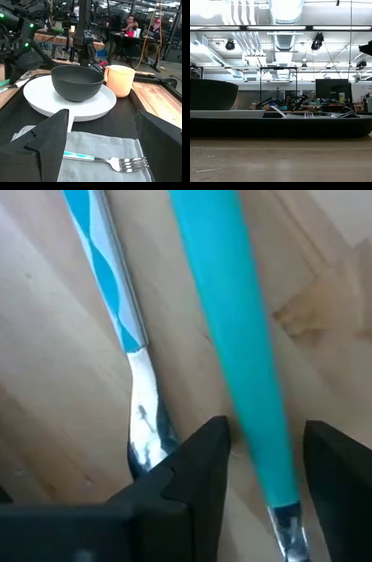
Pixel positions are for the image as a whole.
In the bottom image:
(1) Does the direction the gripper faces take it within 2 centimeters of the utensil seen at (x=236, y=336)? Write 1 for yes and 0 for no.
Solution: 0
